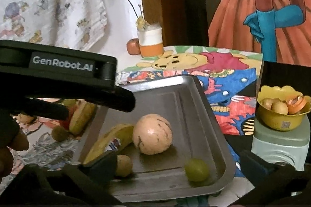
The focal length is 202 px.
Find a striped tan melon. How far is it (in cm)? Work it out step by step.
Location: (152, 134)
Edges: (147, 114), (157, 153)
Size in pixels = sqrt((157 - 147)**2 + (153 - 114)**2) = 40 px
Real size ~ 5.1 cm
Depth = focal length * real size / size in pixels = 202 * 5.1 / 40 = 25.8 cm
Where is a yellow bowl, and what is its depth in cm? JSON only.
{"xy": [275, 121], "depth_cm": 62.5}
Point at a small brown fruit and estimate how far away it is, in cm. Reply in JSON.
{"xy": [124, 165], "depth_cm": 22.0}
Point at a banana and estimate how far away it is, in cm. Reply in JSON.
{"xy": [107, 143], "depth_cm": 24.0}
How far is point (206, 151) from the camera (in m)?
0.251
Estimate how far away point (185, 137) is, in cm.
28.1
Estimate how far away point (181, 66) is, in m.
0.546
